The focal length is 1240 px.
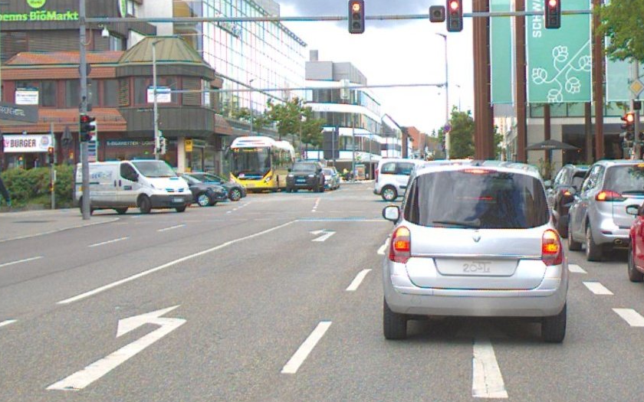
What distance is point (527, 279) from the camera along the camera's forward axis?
415 inches

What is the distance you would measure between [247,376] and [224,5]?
31.1 metres

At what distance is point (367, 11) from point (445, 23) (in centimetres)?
244

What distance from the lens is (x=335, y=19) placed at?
38.9m

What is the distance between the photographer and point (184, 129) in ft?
255

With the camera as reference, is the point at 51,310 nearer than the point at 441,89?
Yes

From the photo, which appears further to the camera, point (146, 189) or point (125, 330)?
point (146, 189)

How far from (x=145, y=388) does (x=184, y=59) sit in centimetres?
7040

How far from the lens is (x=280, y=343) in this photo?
1084 centimetres

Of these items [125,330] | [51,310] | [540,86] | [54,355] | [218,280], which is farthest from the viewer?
[540,86]

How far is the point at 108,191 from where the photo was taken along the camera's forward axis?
159 feet

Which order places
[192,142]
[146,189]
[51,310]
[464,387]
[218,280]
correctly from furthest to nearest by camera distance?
1. [192,142]
2. [146,189]
3. [218,280]
4. [51,310]
5. [464,387]

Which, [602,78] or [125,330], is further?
[602,78]

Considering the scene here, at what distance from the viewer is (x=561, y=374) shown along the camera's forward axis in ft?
32.6

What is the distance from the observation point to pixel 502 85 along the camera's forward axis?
6807 centimetres

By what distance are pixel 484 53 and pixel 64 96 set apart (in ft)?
89.6

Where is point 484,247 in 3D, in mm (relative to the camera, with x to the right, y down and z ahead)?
(1401, 384, 10612)

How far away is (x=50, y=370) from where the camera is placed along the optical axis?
9.44 m

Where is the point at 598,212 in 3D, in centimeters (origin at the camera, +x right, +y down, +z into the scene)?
(453, 18, 2001)

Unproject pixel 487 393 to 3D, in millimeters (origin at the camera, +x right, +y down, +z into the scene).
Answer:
(1137, 1268, 8464)

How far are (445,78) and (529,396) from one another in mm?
61312

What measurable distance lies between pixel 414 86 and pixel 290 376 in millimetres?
60491

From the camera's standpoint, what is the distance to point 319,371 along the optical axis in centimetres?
928
